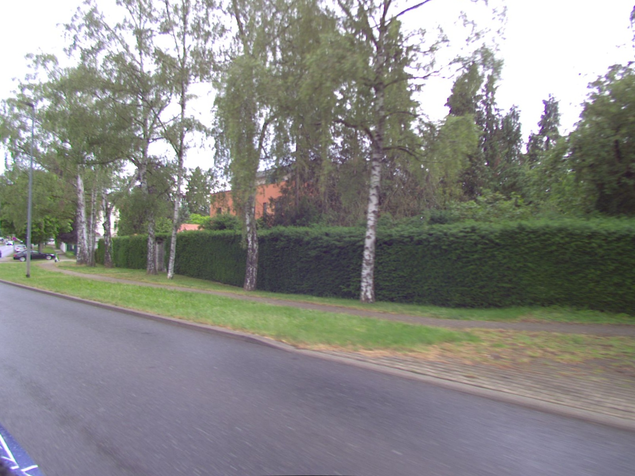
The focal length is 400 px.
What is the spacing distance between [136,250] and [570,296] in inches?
1118

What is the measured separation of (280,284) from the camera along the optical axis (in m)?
17.9

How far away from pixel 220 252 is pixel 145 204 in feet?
15.5

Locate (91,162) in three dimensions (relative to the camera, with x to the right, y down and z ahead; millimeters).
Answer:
(-12044, -3935, 20942)

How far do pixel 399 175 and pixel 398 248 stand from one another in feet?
43.8

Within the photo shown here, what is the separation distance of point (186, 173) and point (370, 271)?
12442mm

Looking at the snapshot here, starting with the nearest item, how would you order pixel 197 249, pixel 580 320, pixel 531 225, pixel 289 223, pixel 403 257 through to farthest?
1. pixel 580 320
2. pixel 531 225
3. pixel 403 257
4. pixel 289 223
5. pixel 197 249

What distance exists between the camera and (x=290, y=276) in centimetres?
1729

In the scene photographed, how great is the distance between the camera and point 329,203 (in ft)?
73.7

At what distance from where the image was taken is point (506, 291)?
11773mm

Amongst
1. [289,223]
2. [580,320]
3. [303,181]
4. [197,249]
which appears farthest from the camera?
[303,181]

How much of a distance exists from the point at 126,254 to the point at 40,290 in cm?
1884

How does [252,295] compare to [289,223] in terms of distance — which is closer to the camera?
[252,295]

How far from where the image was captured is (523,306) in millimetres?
11427

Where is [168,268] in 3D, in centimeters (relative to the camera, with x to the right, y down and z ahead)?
(-975, 194, 2568)

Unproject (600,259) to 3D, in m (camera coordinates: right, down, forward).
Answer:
(7.36, 0.55, 10.44)

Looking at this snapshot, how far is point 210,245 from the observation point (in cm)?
2156

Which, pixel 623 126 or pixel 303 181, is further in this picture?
pixel 303 181

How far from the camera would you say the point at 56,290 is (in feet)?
44.3

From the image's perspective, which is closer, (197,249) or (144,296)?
(144,296)

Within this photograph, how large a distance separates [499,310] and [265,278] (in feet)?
34.5

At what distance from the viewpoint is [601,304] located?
10479mm

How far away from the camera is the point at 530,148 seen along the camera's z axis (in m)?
43.6
